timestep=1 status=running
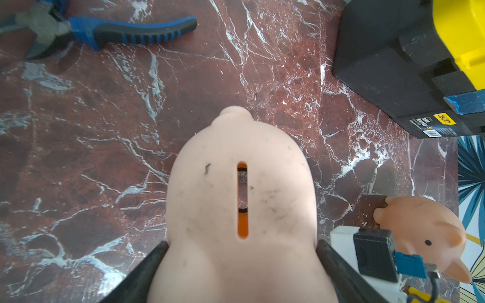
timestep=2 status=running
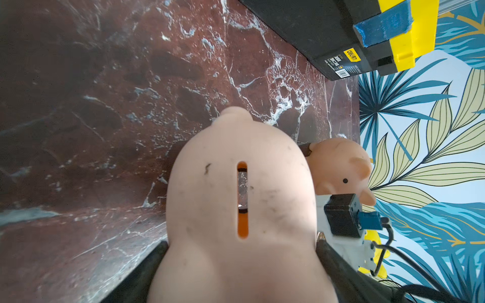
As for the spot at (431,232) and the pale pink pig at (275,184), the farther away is the spot at (431,232).
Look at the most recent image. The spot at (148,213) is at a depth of 14.9 cm.
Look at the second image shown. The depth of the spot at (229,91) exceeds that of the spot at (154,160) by 6.1 cm.
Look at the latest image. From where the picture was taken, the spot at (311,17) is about 24.0 cm away.
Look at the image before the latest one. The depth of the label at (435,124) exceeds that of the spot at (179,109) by 16.0 cm.
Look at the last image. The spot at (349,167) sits 26.7 cm from the camera.
